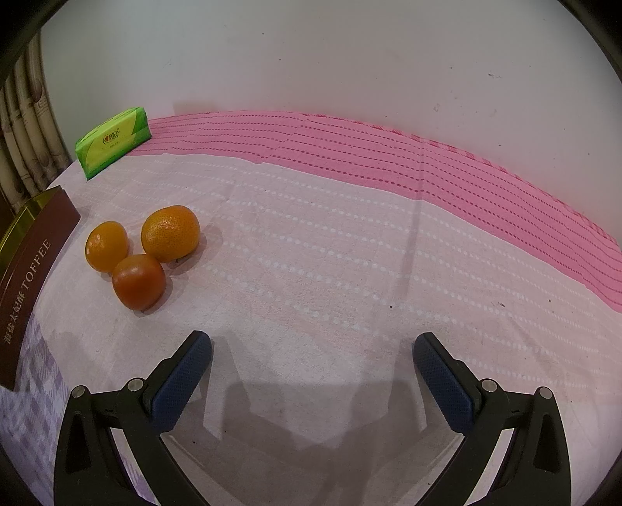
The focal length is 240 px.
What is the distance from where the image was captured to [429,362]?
8.8 cm

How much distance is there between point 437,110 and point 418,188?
0.14 m

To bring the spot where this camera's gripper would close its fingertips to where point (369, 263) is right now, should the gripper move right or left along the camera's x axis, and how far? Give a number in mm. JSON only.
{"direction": "right", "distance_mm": 33}

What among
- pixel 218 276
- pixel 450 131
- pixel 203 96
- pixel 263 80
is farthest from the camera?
pixel 203 96

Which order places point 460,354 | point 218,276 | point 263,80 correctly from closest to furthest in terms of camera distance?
point 460,354
point 218,276
point 263,80

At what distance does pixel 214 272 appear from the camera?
0.444 feet

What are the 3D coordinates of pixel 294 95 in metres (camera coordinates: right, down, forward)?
(-0.025, -0.233, 0.274)

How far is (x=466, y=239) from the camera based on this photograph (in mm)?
153

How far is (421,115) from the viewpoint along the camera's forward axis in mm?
235

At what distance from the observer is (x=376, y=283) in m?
0.13

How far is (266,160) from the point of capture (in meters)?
0.21

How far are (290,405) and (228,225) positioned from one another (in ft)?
0.40

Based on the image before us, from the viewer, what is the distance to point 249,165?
0.20 metres

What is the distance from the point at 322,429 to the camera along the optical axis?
0.285ft

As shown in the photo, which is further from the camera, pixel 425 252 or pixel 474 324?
pixel 425 252

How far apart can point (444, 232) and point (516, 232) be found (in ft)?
0.31

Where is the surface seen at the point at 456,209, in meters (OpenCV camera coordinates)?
(0.122, -0.046, 0.173)

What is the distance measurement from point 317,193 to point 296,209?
0.03 m

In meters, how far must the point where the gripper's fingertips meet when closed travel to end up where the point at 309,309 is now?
0.01

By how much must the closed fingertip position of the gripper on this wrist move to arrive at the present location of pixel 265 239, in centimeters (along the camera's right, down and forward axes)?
(-3.1, -5.2, 2.1)

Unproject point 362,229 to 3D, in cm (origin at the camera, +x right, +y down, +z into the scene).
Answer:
(3.4, -2.3, 15.6)

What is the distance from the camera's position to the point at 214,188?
0.19 m

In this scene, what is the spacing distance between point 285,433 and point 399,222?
0.485ft

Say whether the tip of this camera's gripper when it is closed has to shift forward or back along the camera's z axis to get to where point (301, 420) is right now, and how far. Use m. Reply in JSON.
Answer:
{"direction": "back", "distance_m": 0.040}

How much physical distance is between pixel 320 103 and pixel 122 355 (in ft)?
1.12

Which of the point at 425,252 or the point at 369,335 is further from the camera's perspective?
the point at 425,252
